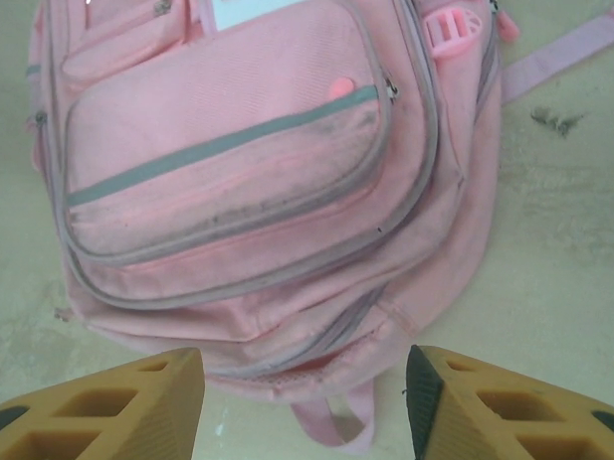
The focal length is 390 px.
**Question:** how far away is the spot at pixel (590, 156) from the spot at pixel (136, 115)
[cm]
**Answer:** 31.1 centimeters

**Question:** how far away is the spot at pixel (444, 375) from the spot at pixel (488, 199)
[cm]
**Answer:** 21.2 centimeters

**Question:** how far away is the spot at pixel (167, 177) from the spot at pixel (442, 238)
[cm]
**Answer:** 16.7 centimeters

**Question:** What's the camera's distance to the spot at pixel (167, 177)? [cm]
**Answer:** 24.2 centimeters

